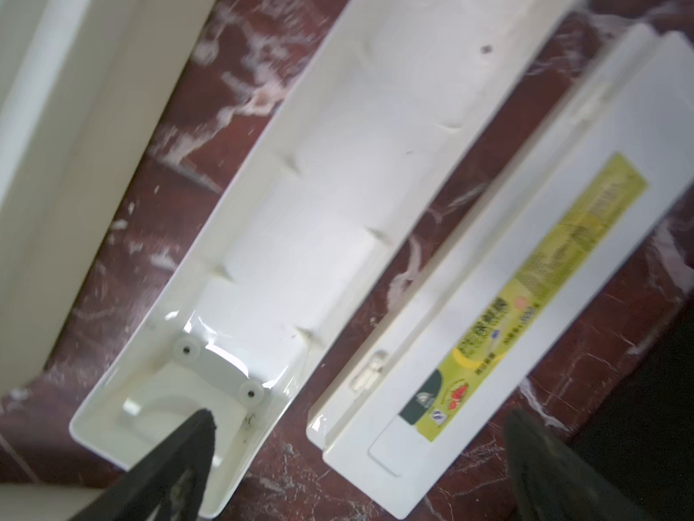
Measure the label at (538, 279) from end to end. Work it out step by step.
Real size ≈ 21.1 cm
Edges: (415, 426), (633, 167)
Size in the image = √((633 − 415)² + (426 − 167)²) = 339 px
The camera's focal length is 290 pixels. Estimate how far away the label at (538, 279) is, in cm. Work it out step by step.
Distance from the camera = focal length × real size ÷ size in the image = 290 × 21.1 ÷ 339 = 18.1 cm
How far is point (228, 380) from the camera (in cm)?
22.0
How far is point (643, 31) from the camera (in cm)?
19.0
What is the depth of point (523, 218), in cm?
18.7
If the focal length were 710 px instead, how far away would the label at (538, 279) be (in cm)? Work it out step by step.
Distance from the camera = focal length × real size ÷ size in the image = 710 × 21.1 ÷ 339 = 44.2 cm
